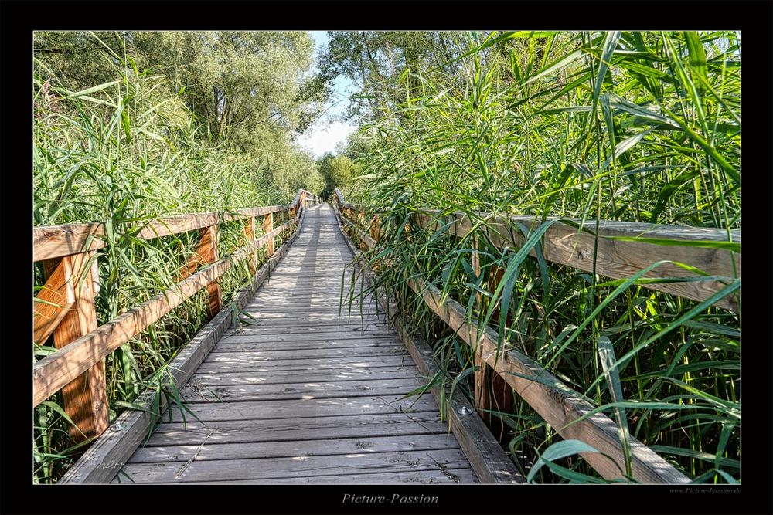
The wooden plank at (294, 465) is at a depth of 2.19 m.
